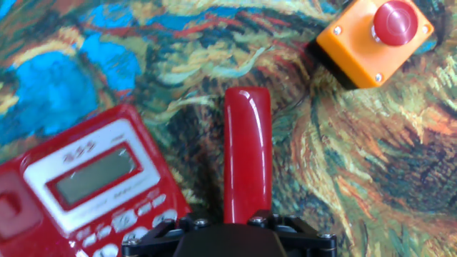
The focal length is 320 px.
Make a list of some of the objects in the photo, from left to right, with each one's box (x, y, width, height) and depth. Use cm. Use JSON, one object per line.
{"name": "red digital timer", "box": [0, 105, 191, 152], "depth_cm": 28.2}
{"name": "emergency stop button", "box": [0, 171, 43, 70], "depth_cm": 27.8}
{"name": "emergency stop button", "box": [373, 0, 45, 46], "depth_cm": 27.4}

